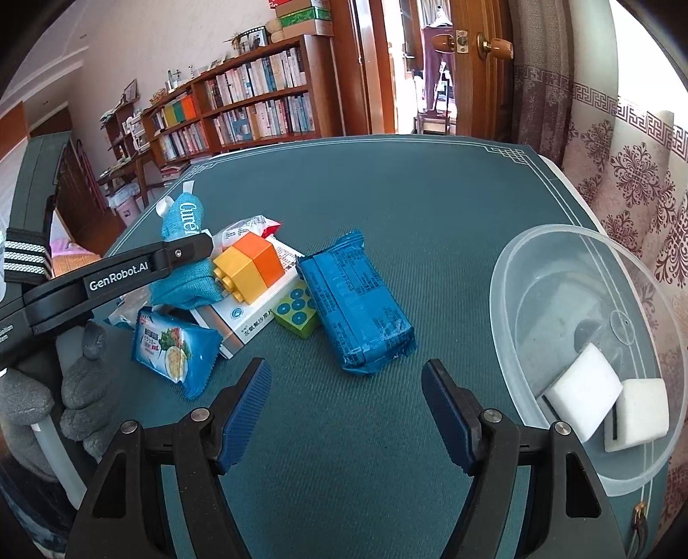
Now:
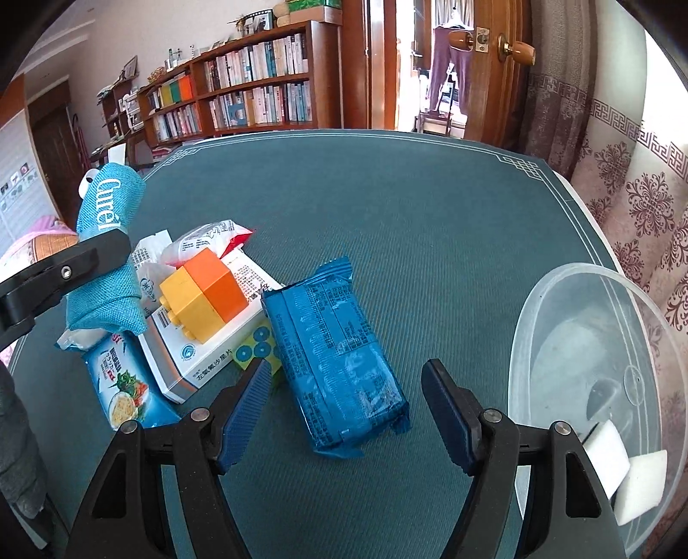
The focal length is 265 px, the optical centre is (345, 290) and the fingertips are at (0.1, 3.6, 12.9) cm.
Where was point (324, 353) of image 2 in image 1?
[347, 294]
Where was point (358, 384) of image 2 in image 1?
[374, 314]
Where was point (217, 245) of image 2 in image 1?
[255, 232]
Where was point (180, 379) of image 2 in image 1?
[231, 333]
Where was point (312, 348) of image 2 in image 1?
[338, 291]
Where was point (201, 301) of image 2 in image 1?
[250, 267]
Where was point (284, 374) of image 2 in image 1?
[318, 316]
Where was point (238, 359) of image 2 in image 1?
[280, 313]
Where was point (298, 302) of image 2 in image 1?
[325, 262]
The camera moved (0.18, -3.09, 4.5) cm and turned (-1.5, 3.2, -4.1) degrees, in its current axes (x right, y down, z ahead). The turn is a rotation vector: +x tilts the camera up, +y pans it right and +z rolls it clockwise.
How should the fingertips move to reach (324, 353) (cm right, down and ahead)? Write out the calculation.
In image 1: (347, 294)
Lens distortion: small
Without the rotation = (347, 294) rotated by (1.5, -3.2, 4.1) degrees = (332, 287)
Disparity in y = 287 - 353 = -66 px
Pixels from centre = 287 - 290 = -3 px
Depth = (focal length · move down - pixels from centre · move ahead) / disparity = (265 · (-3.09) - (-3) · 4.5) / (-66) = (-818.85 - (-13.5)) / (-66) = -805.35 / (-66) = 12.2 cm
Right of the camera = (x - centre x) · depth / focal length = (324 - 345) · 12.2 / 265 = -1.0 cm
Down from the camera = (y - centre y) · depth / focal length = (353 - 290) · 12.2 / 265 = 2.9 cm
Offset = (right, down, depth) - fingertips = (-1.0, 2.9, 12.2) - (0.1, 3.6, 12.9) = (-1.1, -0.7, -0.7) cm
Is that point where the fingertips would close? yes
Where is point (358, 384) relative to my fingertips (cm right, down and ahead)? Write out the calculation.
In image 1: (374, 314)
Lens distortion: small
Without the rotation = (374, 314) rotated by (1.5, -3.2, 4.1) degrees = (358, 308)
Disparity in y = 308 - 384 = -76 px
Pixels from centre = 308 - 290 = 18 px
Depth = (focal length · move down - pixels from centre · move ahead) / disparity = (265 · (-3.09) - 18 · 4.5) / (-76) = (-818.85 - 81) / (-76) = -899.85 / (-76) = 11.8 cm
Right of the camera = (x - centre x) · depth / focal length = (358 - 345) · 11.8 / 265 = 0.6 cm
Down from the camera = (y - centre y) · depth / focal length = (384 - 290) · 11.8 / 265 = 4.2 cm
Offset = (right, down, depth) - fingertips = (0.6, 4.2, 11.8) - (0.1, 3.6, 12.9) = (0.5, 0.6, -1.1) cm
Is that point where the fingertips would close? yes
